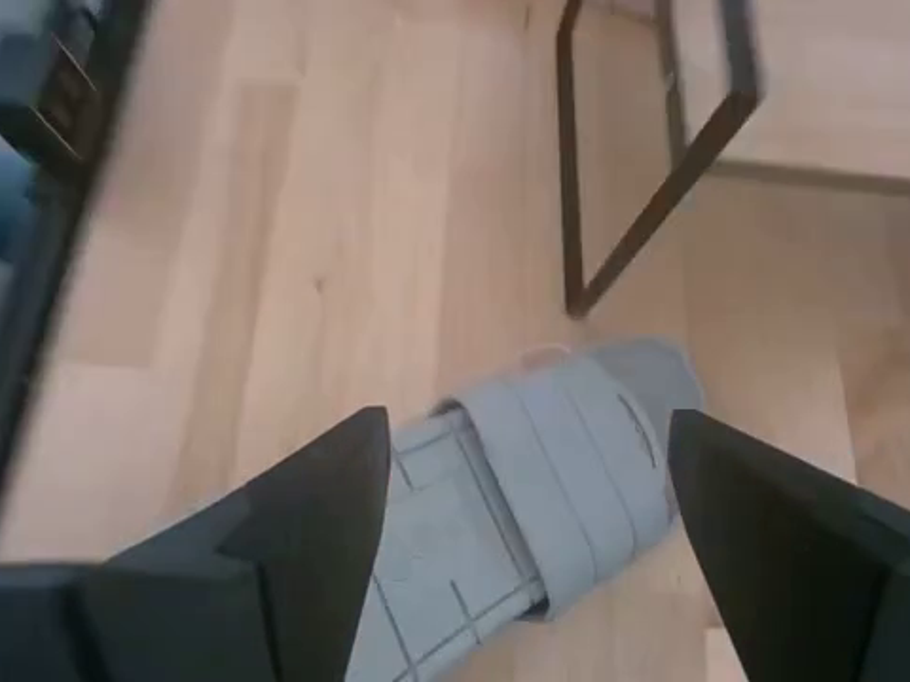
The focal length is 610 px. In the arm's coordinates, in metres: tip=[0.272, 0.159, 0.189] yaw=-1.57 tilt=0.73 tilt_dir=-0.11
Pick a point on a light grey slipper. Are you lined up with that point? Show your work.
Light grey slipper: at (529, 502)
Where the gripper would land if lowered vertically: (473, 516)
Offset right in the picture ≈ 0.022 m
Offset up in the picture ≈ 0.005 m
Picture right, in the arm's axes = (cos(yaw), sin(yaw)) = (cos(-1.57), sin(-1.57)) = (0.001, -1.000)
Picture up, in the arm's axes = (-sin(yaw), cos(yaw)) = (1.000, 0.001)
Move = offset right × picture right + offset up × picture up = 0.022 × (0.001, -1.000) + 0.005 × (1.000, 0.001) = (0.005, -0.022) m
New position = tip + move = (0.272, 0.159) + (0.005, -0.022) = (0.277, 0.137) m
Length of the move = √(0.005² + (-0.022)²) = 0.023 m
Lined up (within 0.02 m)? 0.023 ≥ 0.02, so no
